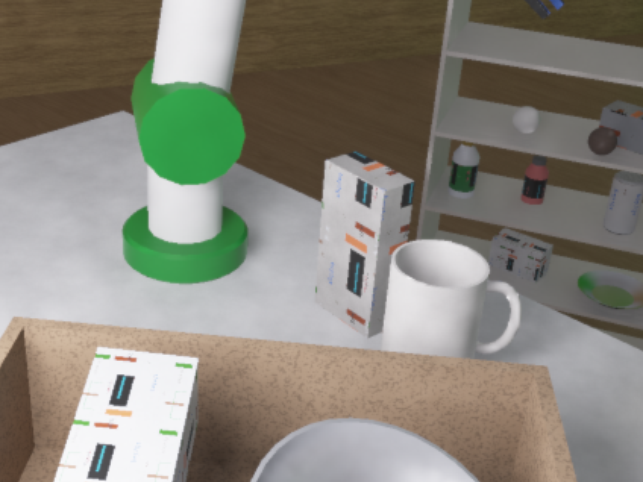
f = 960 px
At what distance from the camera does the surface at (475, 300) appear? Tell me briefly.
Estimated at 32.8 inches.
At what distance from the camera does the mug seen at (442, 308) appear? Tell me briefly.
Estimated at 32.4 inches.
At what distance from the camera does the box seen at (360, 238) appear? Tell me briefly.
Estimated at 35.6 inches.
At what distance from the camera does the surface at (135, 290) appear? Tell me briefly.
Estimated at 38.8 inches.
